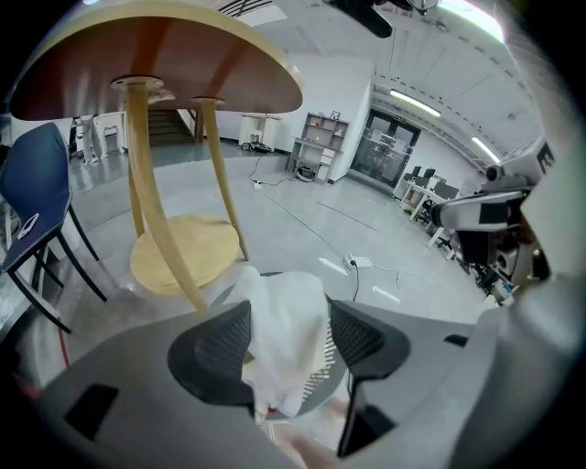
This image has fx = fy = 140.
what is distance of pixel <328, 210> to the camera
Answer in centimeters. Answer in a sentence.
Its depth is about 162.6 centimeters.
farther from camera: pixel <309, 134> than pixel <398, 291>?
yep
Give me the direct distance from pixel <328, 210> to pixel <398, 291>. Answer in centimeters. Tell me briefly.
approx 112.9 centimeters
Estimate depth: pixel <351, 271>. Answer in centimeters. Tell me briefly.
89.3 centimeters from the camera.
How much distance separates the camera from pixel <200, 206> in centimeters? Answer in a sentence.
I'd estimate 107.0 centimeters.
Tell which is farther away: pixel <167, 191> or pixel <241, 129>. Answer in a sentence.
Pixel <241, 129> is farther.
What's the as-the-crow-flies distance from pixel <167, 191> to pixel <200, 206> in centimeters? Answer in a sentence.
My estimate is 46.7 centimeters.
